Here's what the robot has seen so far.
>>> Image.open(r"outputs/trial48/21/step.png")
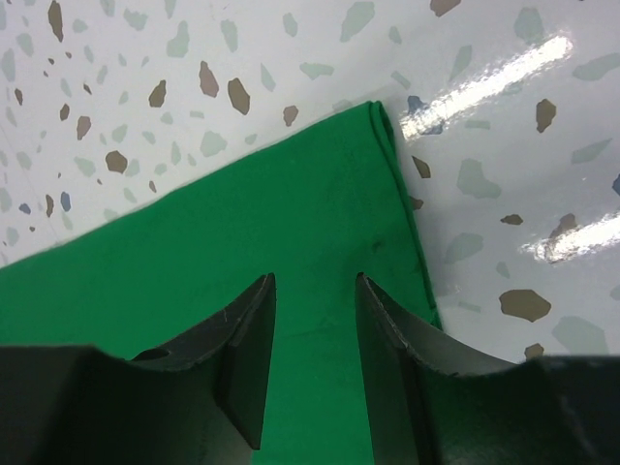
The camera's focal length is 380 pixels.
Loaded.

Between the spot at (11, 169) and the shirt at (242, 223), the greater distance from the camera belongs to the spot at (11, 169).
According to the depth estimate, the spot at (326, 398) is 23.2 cm from the camera.
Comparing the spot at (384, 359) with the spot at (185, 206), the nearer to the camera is the spot at (384, 359).
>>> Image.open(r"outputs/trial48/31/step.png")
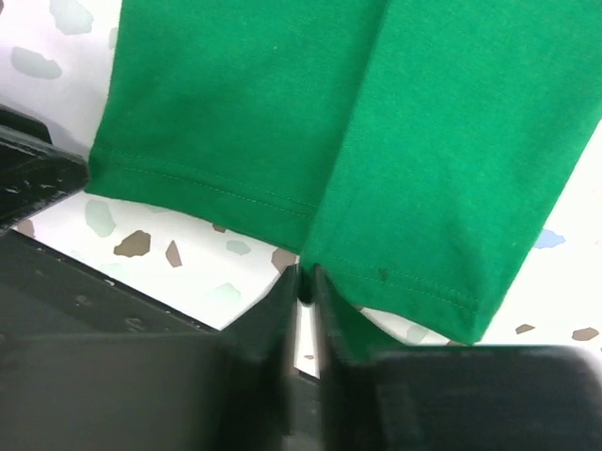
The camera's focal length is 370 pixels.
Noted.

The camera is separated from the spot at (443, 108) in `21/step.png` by 17.2 cm.
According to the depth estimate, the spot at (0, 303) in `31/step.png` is 18.5 cm from the camera.
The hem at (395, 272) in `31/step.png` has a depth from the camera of 17.1 cm.
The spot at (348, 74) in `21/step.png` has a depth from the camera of 18.6 cm.
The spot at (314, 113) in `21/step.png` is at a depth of 19.7 cm.
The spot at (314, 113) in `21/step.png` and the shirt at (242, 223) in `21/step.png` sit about 7.7 cm from each other.
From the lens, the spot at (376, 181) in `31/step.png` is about 15.9 cm away.
